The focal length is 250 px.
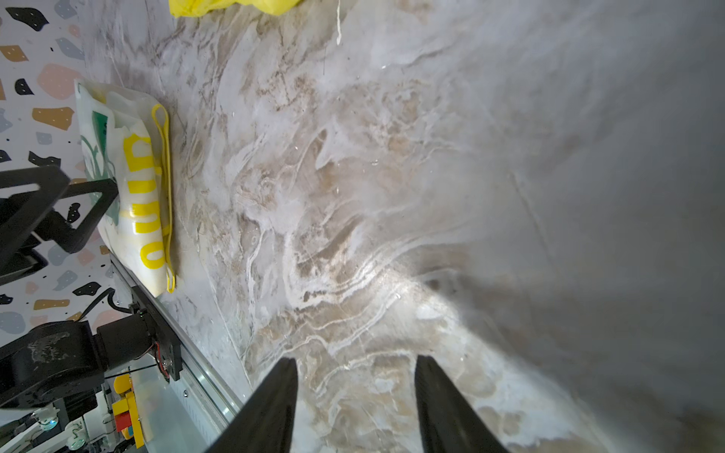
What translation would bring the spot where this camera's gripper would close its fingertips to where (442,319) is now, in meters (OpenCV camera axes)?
(0.038, -0.010, 0.021)

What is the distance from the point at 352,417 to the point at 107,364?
0.415m

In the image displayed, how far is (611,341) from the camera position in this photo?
82 mm

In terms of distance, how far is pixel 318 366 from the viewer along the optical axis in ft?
0.584

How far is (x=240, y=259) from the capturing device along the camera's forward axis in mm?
223

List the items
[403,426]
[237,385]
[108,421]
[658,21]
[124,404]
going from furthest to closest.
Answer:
[108,421]
[124,404]
[237,385]
[403,426]
[658,21]

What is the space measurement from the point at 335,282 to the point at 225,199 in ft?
0.439

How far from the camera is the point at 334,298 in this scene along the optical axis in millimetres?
158

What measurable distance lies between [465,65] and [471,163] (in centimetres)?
3.4

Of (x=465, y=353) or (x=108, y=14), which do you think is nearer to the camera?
(x=465, y=353)

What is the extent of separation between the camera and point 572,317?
87mm

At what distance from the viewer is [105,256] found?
600mm

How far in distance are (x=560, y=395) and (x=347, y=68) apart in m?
0.157

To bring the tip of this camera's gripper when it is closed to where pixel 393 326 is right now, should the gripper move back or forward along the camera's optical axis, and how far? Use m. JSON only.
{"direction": "forward", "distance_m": 0.038}

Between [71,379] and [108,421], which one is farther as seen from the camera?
[108,421]

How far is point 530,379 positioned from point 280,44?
201 millimetres

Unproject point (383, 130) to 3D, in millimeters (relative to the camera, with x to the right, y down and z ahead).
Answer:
(12, -42, 120)

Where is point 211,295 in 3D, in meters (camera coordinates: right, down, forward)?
(-0.157, 0.071, 0.273)

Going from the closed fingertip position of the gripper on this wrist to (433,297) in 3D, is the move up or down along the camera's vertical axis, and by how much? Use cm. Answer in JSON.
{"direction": "up", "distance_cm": 1.9}

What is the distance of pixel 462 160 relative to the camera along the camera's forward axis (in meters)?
0.101

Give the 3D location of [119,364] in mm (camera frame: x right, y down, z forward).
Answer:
(-357, 195, 379)

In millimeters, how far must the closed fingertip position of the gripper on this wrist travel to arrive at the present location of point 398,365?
49

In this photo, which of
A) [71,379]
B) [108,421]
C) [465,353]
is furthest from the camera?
[108,421]

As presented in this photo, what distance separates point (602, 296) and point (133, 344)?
54.0 centimetres

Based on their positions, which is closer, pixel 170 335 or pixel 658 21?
pixel 658 21

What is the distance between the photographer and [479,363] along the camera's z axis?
0.358 ft

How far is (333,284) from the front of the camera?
0.156m
